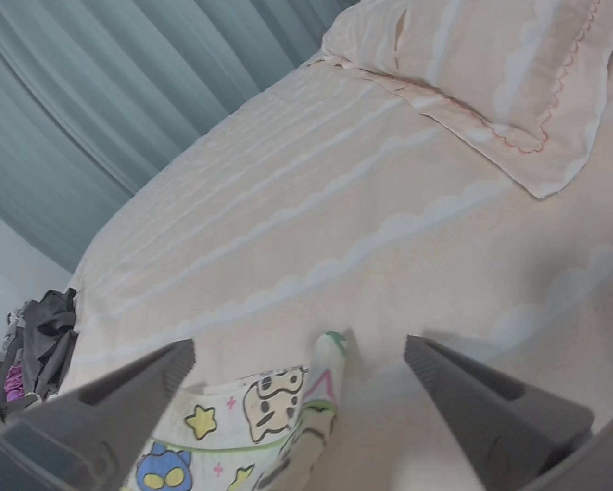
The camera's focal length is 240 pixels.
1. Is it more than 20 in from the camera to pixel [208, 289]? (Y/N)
N
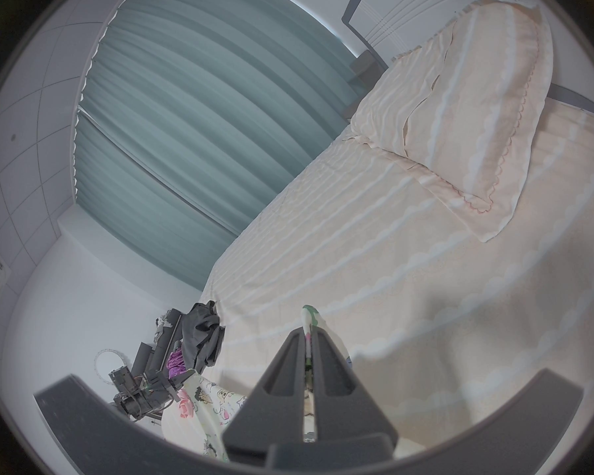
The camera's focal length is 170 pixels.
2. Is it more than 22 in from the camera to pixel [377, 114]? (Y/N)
N
